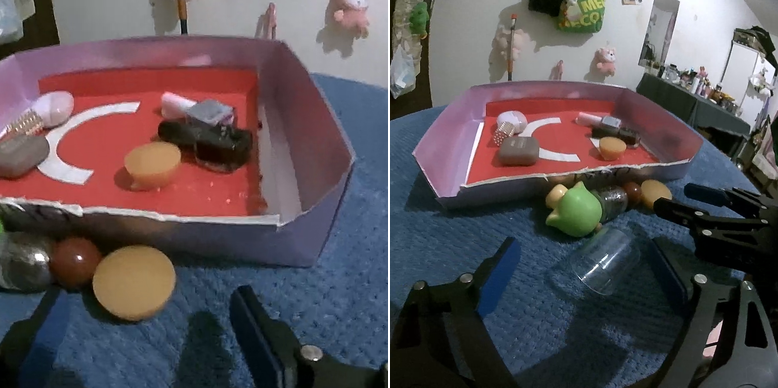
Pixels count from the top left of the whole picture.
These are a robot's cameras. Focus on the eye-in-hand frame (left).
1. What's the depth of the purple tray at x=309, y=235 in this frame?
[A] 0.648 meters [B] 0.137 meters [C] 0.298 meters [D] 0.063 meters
B
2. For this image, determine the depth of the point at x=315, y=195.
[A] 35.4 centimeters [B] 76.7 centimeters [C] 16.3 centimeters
C
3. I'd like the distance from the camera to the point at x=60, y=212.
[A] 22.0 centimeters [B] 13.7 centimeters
B
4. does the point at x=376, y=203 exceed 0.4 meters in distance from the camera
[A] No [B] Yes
A
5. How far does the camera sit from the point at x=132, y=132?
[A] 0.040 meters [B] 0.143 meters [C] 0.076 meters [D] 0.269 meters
D
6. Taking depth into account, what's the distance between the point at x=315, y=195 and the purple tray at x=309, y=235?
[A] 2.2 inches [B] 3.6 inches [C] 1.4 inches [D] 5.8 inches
C
